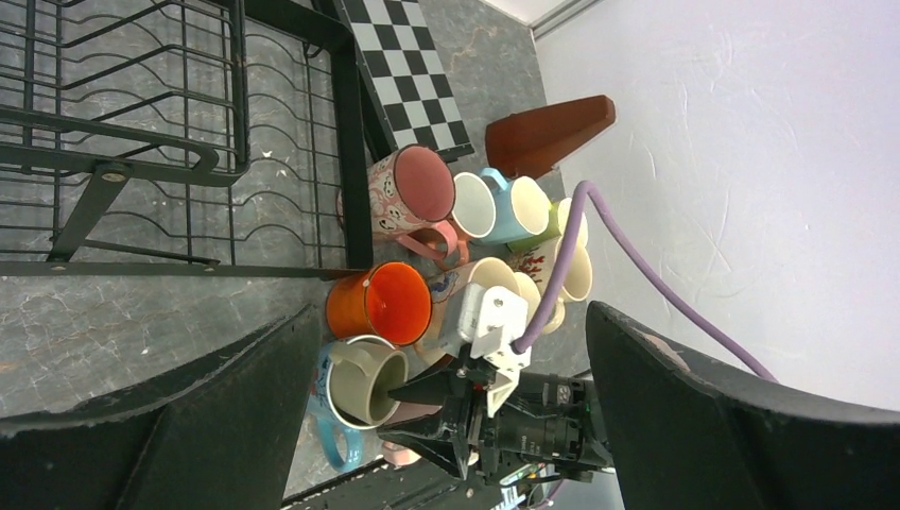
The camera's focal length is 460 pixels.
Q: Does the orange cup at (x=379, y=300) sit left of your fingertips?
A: yes
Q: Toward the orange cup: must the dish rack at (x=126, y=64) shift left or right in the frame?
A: right
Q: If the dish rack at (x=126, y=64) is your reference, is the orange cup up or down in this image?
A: down
